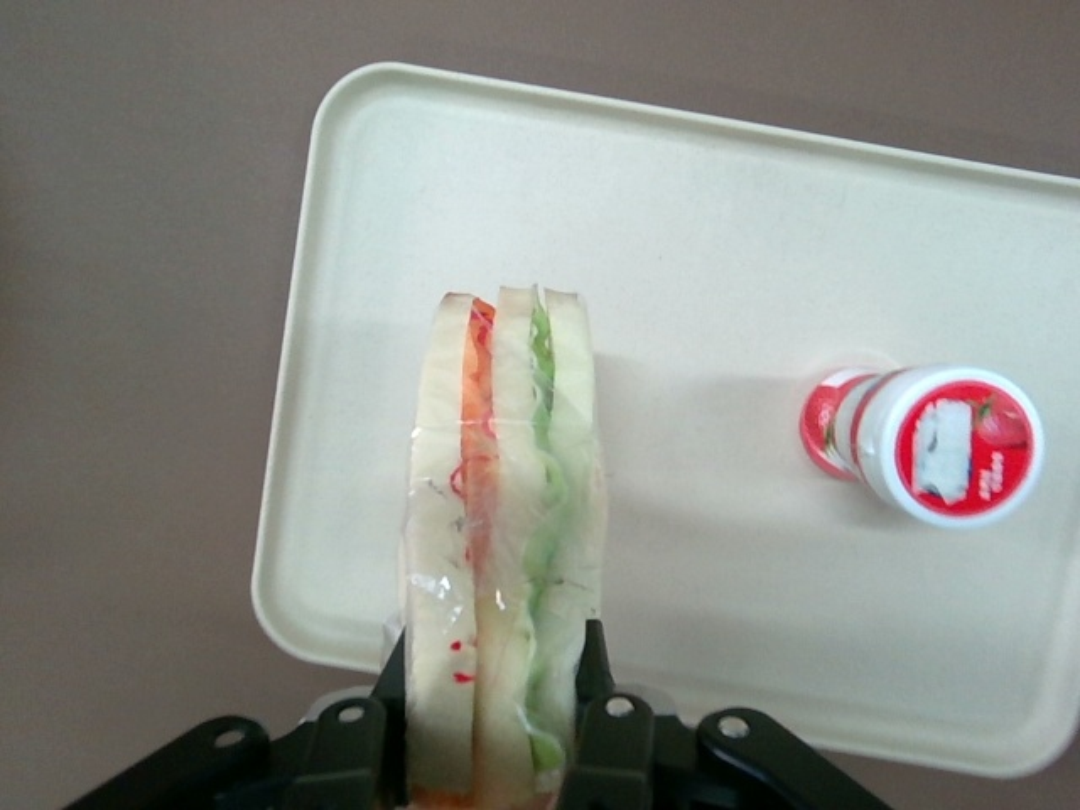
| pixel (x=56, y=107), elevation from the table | 0.0 centimetres |
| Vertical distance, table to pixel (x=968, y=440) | 8.1 centimetres |
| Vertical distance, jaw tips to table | 13.4 centimetres |
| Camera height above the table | 29.2 centimetres |
